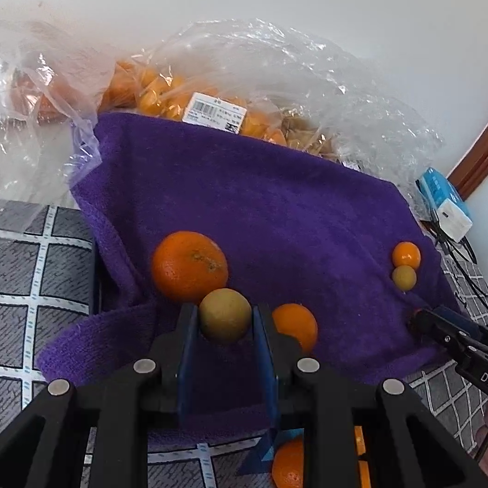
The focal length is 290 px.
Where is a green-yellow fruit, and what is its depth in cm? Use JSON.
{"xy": [225, 314], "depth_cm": 11.3}
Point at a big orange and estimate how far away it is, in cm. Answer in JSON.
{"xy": [190, 266], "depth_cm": 13.7}
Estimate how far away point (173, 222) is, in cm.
18.8
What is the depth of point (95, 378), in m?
0.09
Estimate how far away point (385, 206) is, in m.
0.30
